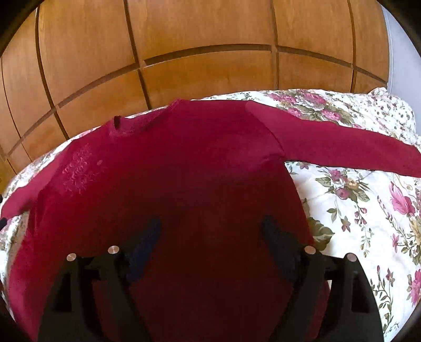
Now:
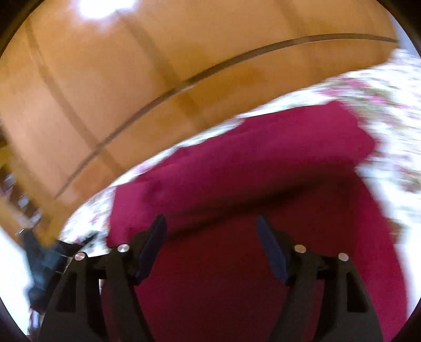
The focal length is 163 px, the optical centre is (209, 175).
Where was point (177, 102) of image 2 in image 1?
[136, 77]
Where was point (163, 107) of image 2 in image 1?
[122, 79]
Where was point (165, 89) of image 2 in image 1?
[129, 63]
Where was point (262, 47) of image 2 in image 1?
[230, 44]
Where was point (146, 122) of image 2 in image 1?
[104, 90]
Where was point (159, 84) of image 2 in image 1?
[126, 57]
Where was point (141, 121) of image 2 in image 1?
[100, 88]
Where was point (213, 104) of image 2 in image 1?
[167, 85]
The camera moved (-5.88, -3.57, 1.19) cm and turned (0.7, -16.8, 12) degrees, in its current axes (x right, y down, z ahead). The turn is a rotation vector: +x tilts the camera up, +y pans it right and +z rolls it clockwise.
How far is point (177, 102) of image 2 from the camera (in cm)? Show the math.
In image 1: (136, 77)
Lens distortion: too large to triangulate
Depth by eye ≈ 41.0 cm
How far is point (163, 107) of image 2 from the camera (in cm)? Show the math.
In image 1: (122, 79)
Lens distortion: too large to triangulate
Depth by eye ≈ 41.9 cm
